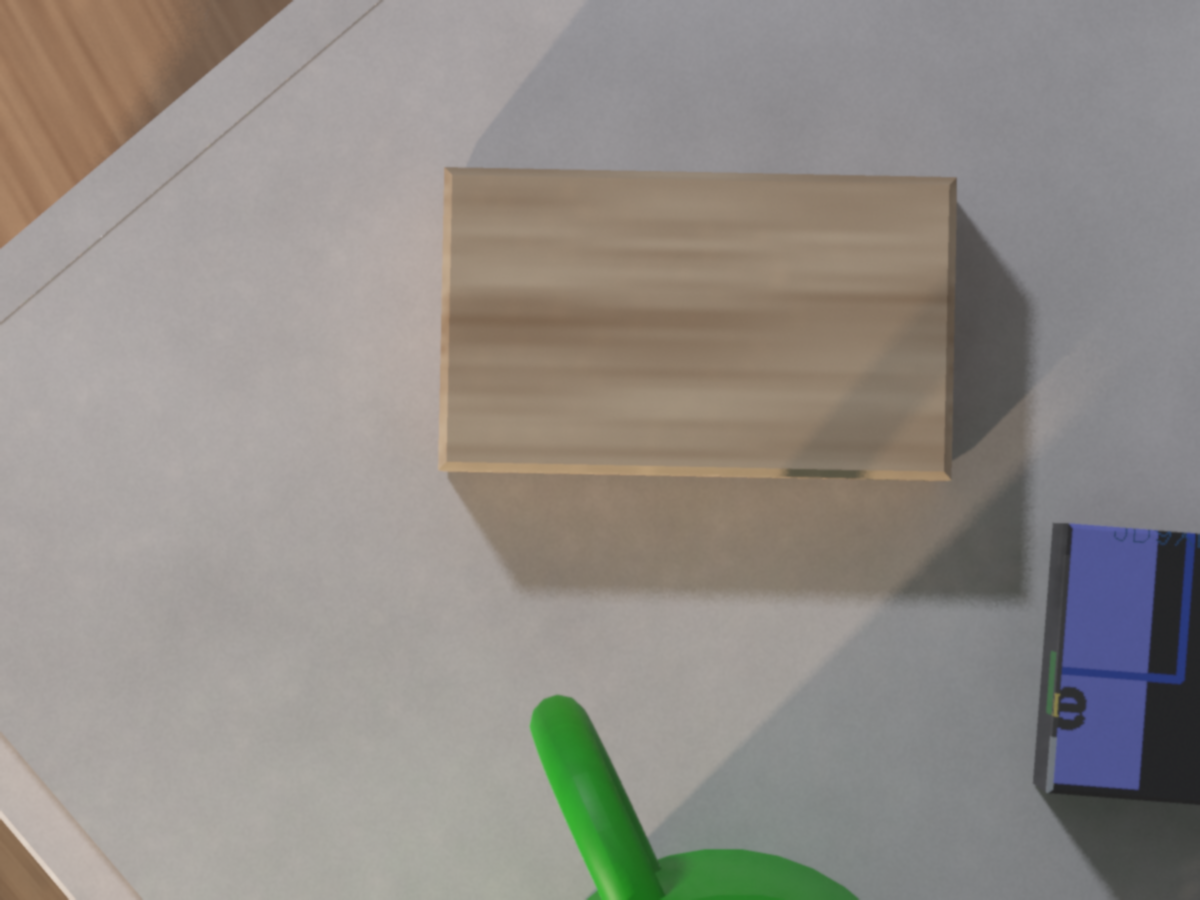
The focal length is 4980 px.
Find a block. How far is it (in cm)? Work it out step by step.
Position in the image: (697, 324)
Endpoints: (441, 319), (953, 329)
Size in the image = √((953 - 441)² + (329 - 319)²) = 512 px
True size ≈ 9.1 cm
Distance = focal length · true size / size in the image = 4980 · 9.1 / 512 = 88.5 cm
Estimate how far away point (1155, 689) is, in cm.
87.8
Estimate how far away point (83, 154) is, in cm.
136.5
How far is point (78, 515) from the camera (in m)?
0.911
